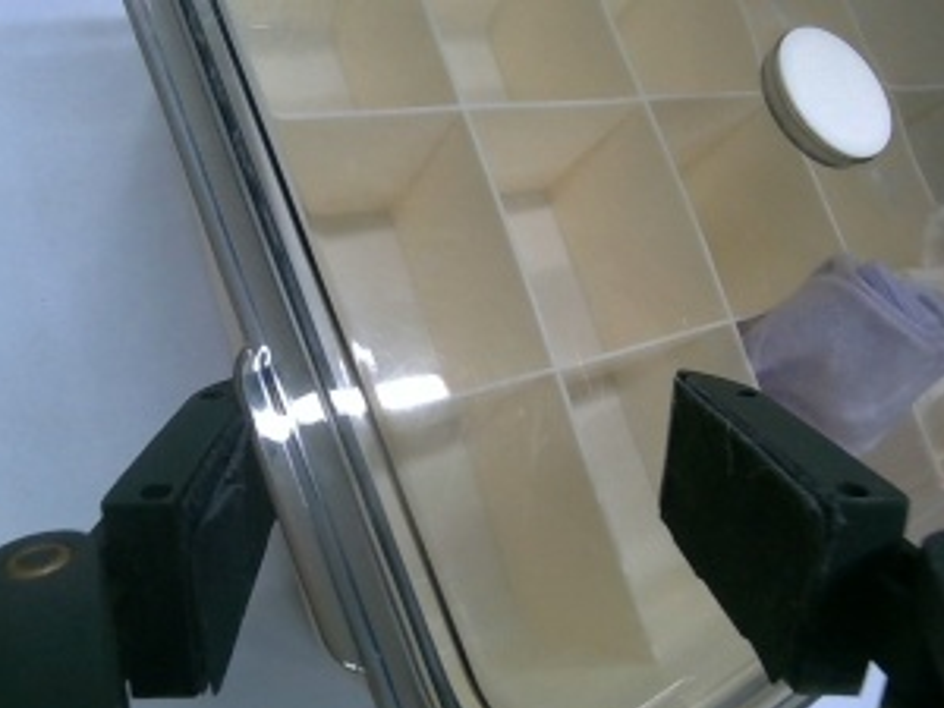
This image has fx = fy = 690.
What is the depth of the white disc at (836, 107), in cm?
16.3
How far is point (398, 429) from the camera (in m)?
0.18
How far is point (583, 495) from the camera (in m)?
0.15
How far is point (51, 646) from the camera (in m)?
0.06
